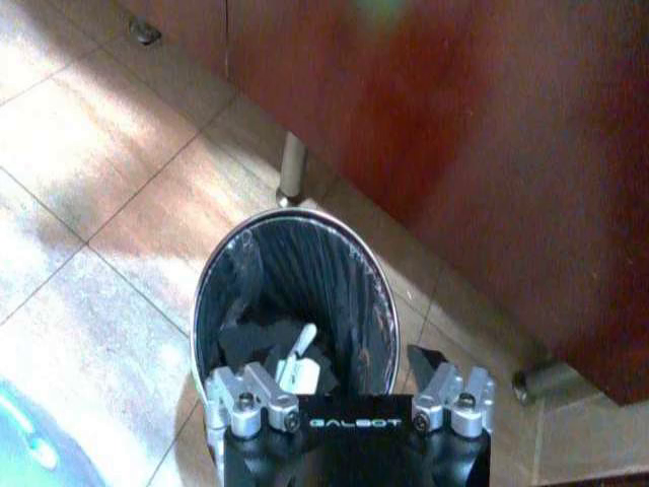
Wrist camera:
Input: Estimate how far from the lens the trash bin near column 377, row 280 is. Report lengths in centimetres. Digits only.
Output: 40.8
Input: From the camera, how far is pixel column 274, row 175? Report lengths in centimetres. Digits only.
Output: 78.1
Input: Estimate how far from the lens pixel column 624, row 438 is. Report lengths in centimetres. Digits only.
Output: 51.9
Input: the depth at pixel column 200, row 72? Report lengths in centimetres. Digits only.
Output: 86.1
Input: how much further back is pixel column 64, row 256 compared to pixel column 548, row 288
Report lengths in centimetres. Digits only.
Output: 12.2
